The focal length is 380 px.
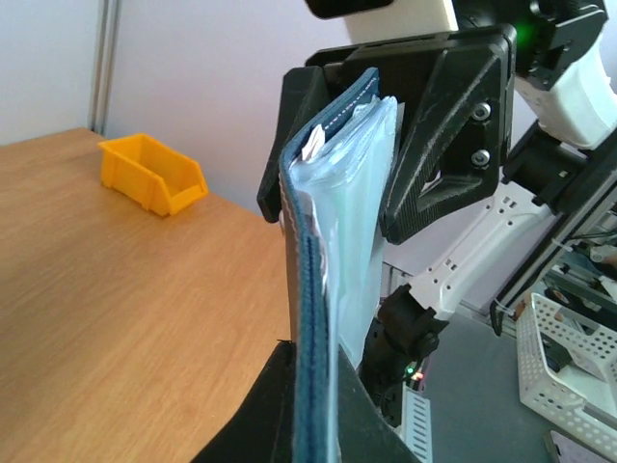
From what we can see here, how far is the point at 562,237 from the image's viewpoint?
72.5cm

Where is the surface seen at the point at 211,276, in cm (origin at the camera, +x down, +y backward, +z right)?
(7.9, -62.4, -15.5)

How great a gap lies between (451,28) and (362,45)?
41mm

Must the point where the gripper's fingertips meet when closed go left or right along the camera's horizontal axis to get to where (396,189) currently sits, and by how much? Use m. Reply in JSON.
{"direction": "right", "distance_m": 0.030}

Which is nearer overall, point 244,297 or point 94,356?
point 94,356

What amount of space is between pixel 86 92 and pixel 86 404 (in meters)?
0.700

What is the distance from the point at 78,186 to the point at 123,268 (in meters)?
0.225

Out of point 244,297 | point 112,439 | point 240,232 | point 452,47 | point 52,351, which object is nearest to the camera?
point 452,47

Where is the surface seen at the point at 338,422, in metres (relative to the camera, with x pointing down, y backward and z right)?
(0.030, -0.058, 0.005)

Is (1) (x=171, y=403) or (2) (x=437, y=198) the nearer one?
(2) (x=437, y=198)

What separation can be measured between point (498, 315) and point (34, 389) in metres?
0.828

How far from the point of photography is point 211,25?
0.739 meters

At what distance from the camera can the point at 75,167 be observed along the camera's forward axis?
72.5 centimetres

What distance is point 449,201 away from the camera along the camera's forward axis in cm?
15.0

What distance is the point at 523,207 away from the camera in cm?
45.3

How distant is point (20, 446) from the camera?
34.6 centimetres

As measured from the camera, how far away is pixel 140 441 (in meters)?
0.385

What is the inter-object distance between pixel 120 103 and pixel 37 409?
69.2 cm

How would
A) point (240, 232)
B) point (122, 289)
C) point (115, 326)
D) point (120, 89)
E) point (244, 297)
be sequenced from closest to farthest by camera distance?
point (115, 326) < point (122, 289) < point (244, 297) < point (240, 232) < point (120, 89)

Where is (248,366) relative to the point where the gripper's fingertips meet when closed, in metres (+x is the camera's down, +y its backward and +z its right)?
(0.152, -0.414, -0.078)

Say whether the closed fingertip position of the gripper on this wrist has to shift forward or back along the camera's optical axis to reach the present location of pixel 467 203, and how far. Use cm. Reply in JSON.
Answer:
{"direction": "forward", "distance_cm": 6.4}

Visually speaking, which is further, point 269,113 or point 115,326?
point 269,113

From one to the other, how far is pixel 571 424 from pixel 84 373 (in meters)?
0.722

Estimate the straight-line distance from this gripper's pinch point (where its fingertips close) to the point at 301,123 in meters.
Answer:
0.105

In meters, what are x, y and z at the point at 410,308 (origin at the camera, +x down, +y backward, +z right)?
(0.111, -0.525, 0.146)

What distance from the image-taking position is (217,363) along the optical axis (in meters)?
0.495

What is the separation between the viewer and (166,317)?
0.522 m
